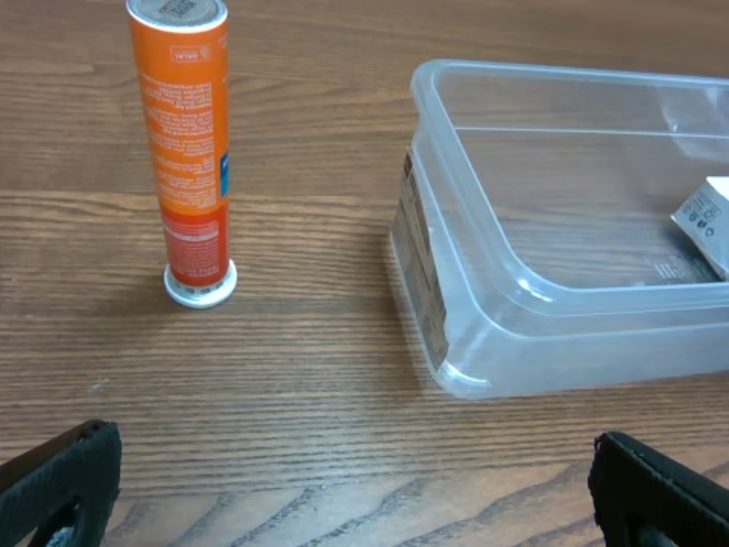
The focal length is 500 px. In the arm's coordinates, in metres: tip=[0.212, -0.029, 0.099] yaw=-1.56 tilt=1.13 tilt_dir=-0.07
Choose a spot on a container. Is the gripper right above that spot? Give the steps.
Container: at (567, 297)
Going straight down, the gripper lands: below the image
Error right in the image ≈ 0.073 m
Error up in the image ≈ 0.060 m
Image right, in the arm's axes = (cos(yaw), sin(yaw)) = (cos(-1.56), sin(-1.56)) = (0.011, -1.000)
Image up, in the arm's axes = (-sin(yaw), cos(yaw)) = (1.000, 0.011)
Move = error right × image right + error up × image up = 0.073 × (0.011, -1.000) + 0.060 × (1.000, 0.011) = (0.061, -0.072) m
New position = tip + move = (0.212, -0.029) + (0.061, -0.072) = (0.273, -0.101) m
Length of the move = √(0.061² + (-0.072)²) = 0.094 m
Lined up (within 0.02 m)? 0.094 ≥ 0.02, so no
